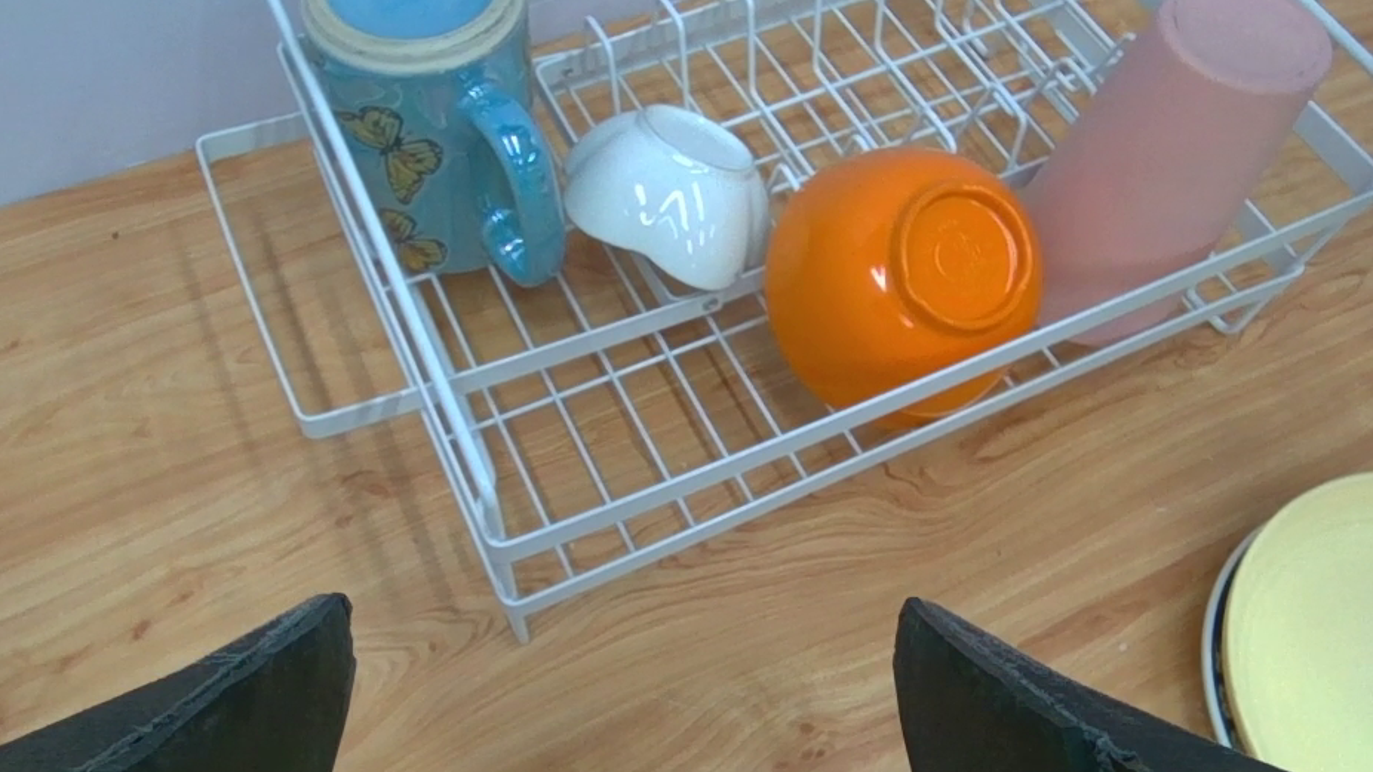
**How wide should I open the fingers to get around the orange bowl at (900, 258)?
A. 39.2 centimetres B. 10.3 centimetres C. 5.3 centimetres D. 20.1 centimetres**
B

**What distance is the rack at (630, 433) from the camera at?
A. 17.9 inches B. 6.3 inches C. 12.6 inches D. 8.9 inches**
A

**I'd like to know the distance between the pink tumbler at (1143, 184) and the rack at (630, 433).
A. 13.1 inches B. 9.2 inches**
B

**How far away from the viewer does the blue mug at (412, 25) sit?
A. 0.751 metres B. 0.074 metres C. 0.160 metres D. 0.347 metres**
D

